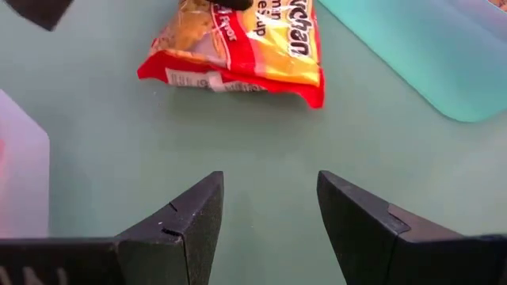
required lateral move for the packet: Left
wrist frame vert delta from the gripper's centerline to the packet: 57 millimetres up
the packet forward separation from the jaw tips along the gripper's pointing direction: 66 millimetres
